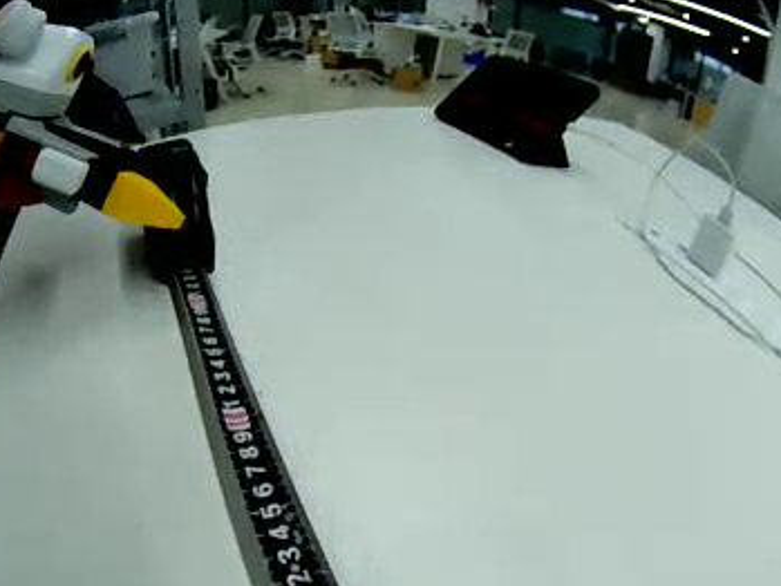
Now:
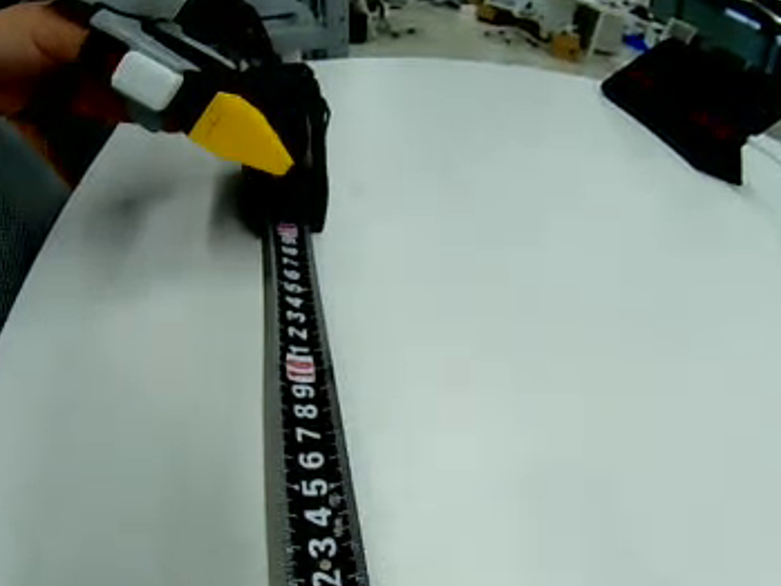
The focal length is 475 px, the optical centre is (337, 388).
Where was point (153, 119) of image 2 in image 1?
[66, 201]
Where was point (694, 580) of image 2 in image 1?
[575, 452]
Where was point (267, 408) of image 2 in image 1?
[204, 397]
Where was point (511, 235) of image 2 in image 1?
[368, 247]
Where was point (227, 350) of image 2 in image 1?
[162, 365]
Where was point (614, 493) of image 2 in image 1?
[486, 404]
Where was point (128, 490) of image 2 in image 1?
[107, 479]
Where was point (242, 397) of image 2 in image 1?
[183, 395]
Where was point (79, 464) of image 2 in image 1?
[60, 471]
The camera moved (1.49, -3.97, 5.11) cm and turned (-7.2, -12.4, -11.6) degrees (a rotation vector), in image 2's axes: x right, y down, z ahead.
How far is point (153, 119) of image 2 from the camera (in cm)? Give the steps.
In image 1: (66, 201)
Lens distortion: too large to triangulate
Estimated depth ≈ 20.5 cm
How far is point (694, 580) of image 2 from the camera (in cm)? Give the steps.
In image 1: (575, 452)
Lens distortion: too large to triangulate
Estimated depth ≈ 13.2 cm
